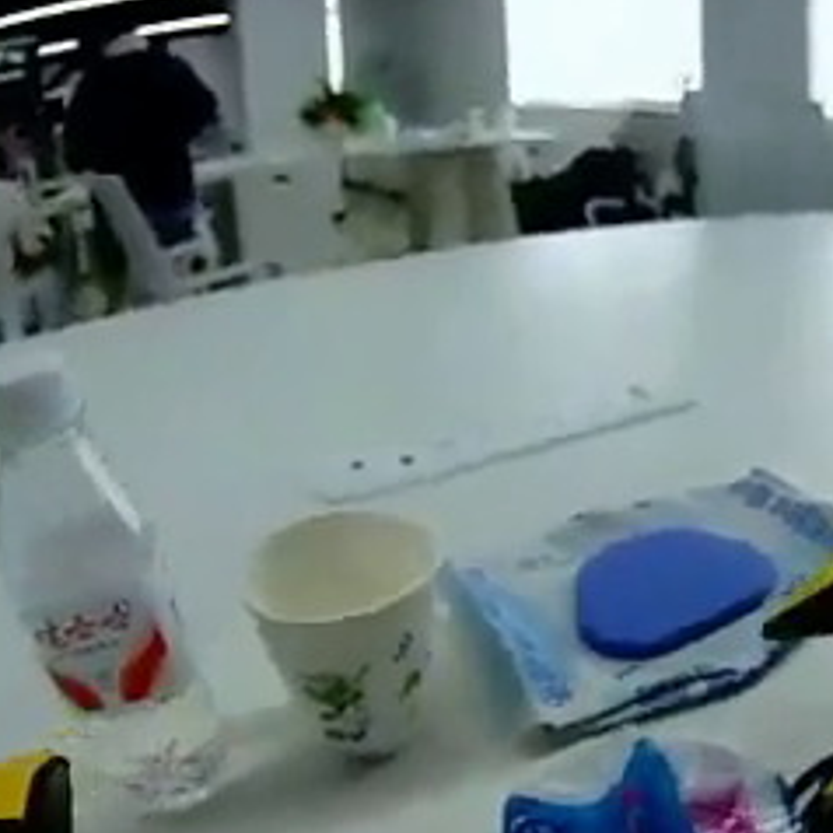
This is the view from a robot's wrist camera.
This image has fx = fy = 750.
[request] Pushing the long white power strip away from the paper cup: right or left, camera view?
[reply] Right.
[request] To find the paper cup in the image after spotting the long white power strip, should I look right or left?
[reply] Left.
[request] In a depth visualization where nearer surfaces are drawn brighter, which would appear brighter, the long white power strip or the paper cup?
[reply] The paper cup.
